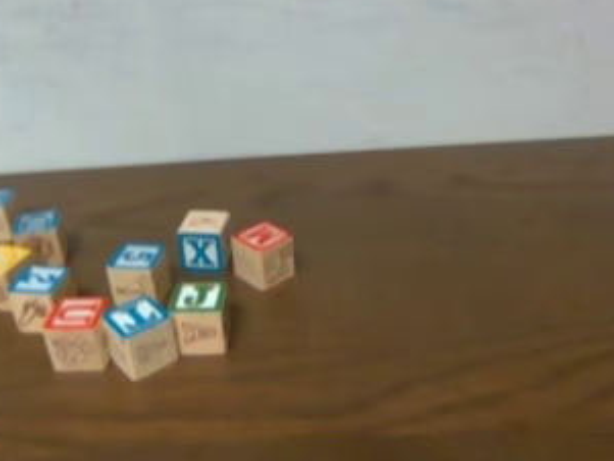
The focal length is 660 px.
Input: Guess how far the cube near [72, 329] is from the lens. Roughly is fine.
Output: Approx. 36cm
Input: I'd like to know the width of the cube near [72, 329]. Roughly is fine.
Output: Approx. 3cm
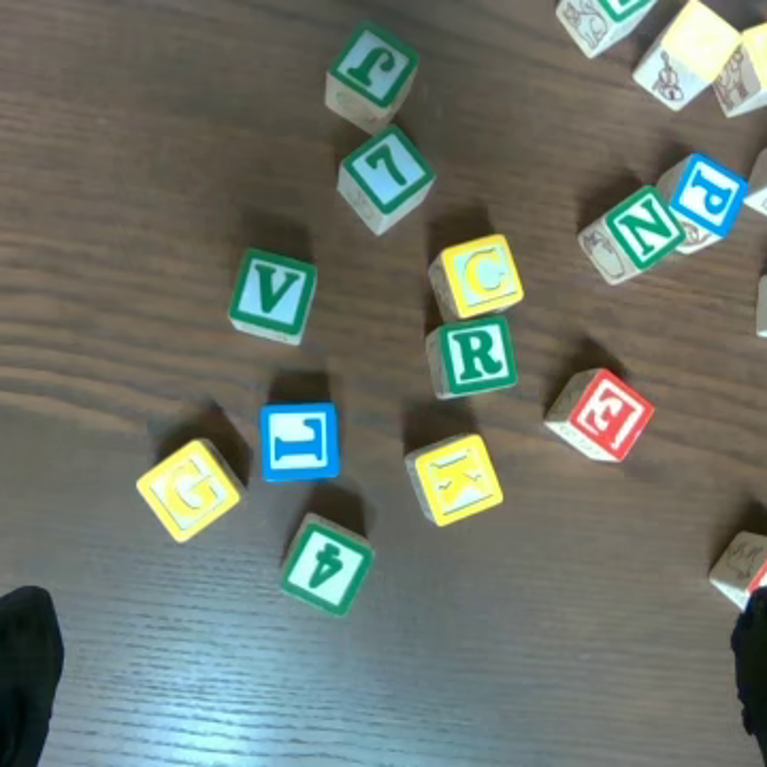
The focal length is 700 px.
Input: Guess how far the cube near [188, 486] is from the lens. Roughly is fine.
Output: Approx. 27cm
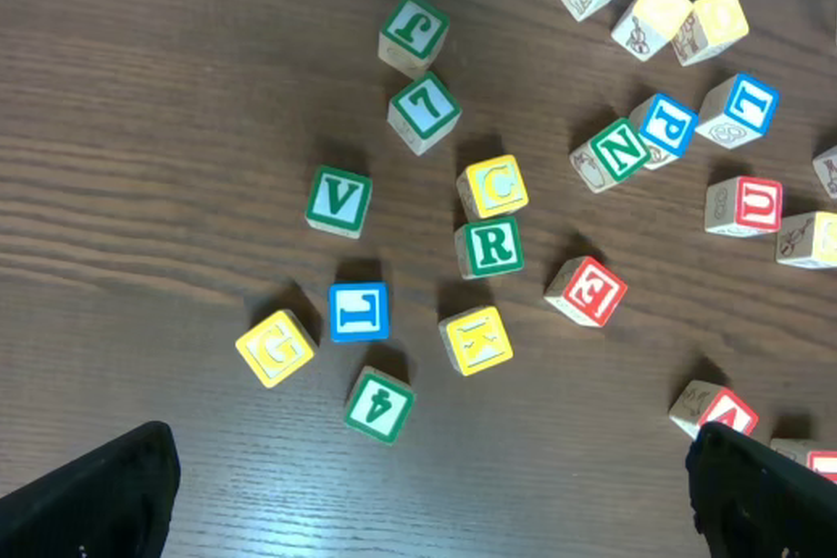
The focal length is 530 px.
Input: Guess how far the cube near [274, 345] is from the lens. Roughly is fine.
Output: Approx. 27cm
